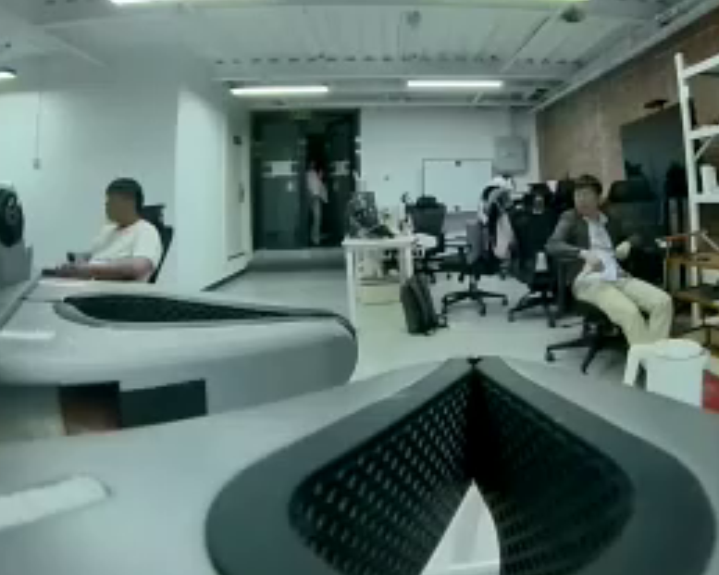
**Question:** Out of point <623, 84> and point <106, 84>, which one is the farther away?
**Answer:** Point <106, 84>

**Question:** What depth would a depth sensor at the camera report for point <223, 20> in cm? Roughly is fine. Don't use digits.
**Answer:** Three hundred forty-three centimetres

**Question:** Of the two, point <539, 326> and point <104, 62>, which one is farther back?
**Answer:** Point <104, 62>

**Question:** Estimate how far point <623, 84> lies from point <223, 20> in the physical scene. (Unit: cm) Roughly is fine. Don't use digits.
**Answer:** Four hundred one centimetres

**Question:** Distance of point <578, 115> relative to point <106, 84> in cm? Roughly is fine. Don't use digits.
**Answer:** Five hundred fifty-one centimetres

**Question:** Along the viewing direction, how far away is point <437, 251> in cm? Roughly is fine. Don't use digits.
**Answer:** Five hundred eight centimetres

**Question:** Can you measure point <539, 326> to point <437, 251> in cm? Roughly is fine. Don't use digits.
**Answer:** Two hundred sixteen centimetres

